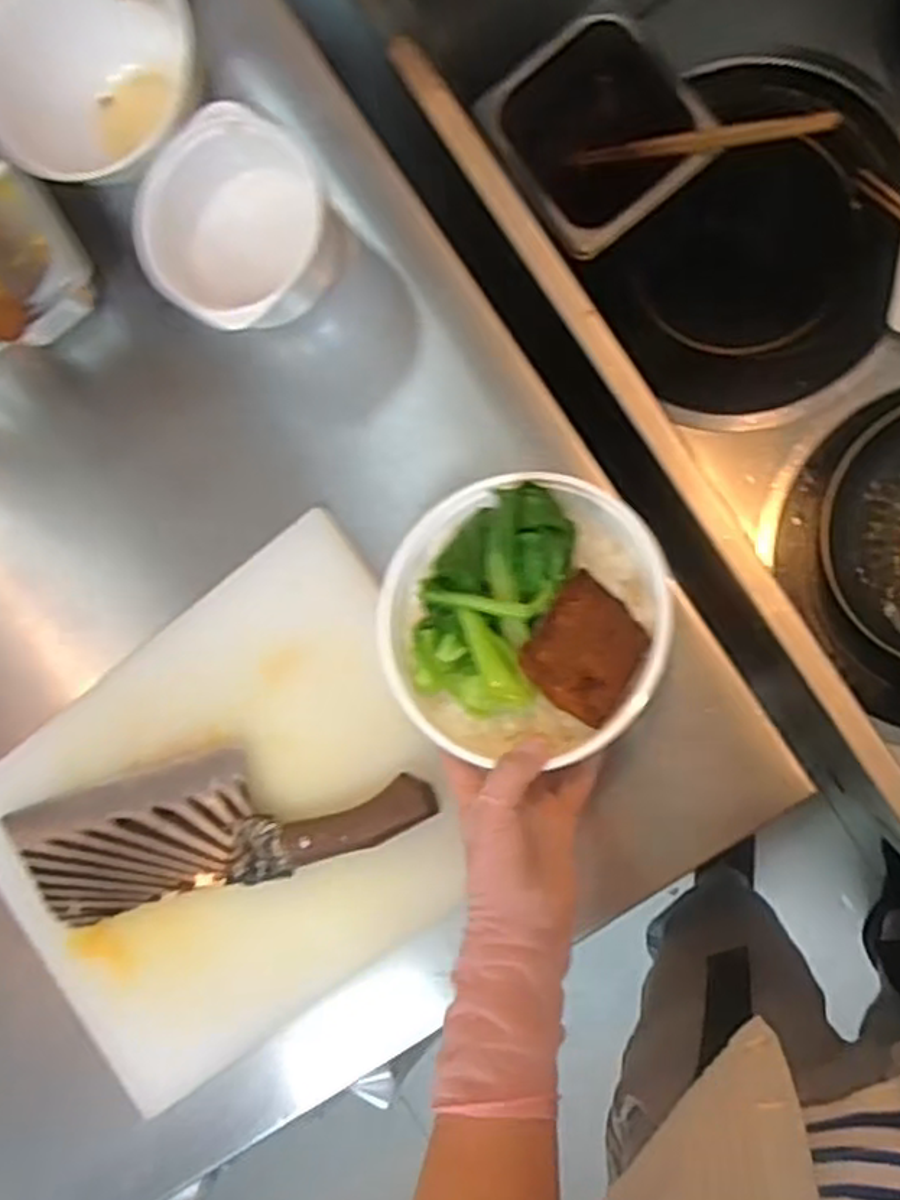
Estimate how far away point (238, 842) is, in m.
0.596
